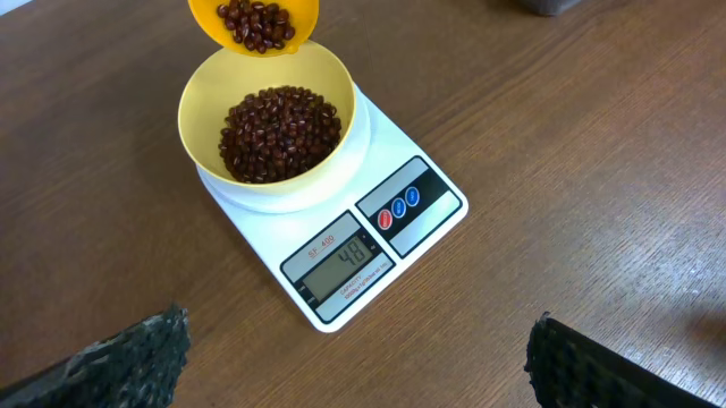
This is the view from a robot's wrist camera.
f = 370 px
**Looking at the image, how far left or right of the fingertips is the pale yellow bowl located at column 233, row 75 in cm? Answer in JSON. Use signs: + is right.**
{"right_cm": -9.9}

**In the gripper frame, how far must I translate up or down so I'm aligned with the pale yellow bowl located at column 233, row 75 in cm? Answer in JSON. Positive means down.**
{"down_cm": -3.8}

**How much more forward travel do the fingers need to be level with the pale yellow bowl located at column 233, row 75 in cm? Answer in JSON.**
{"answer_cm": 22.2}

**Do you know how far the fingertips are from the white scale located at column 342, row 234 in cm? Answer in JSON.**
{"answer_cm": 18.5}

